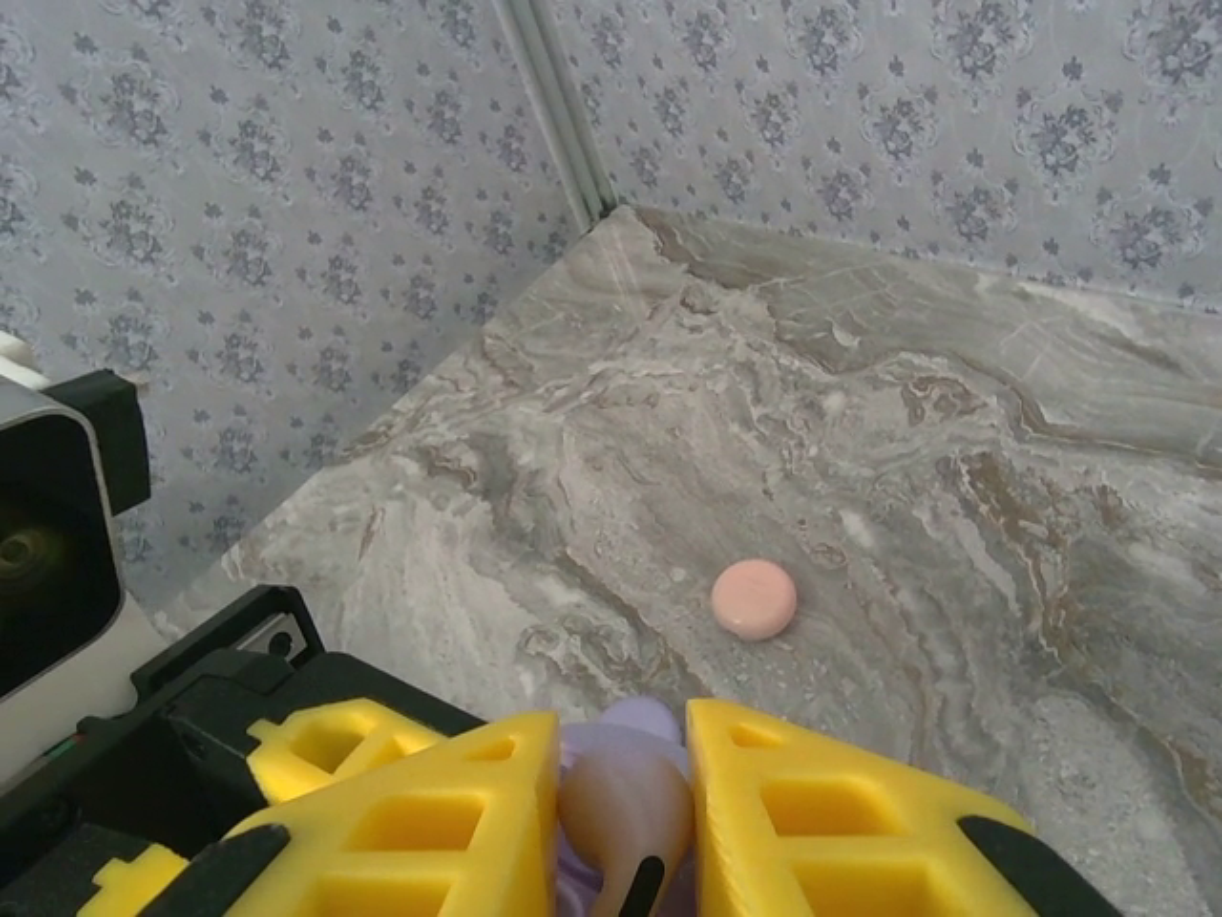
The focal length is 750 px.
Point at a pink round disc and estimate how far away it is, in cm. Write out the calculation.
Location: (753, 600)
Opposite edges: (711, 599), (797, 599)
Apparent size = 797 − 711 = 86 px
Real size ≈ 4.9 cm
Depth = focal length × real size / apparent size = 750 × 4.9 / 86 = 42.7 cm
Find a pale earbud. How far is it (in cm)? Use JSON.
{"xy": [623, 810], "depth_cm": 8.0}
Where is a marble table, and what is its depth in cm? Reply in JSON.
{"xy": [919, 438], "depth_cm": 49.1}
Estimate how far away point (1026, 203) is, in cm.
53.9
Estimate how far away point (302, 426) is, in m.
0.721
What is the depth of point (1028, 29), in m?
0.462
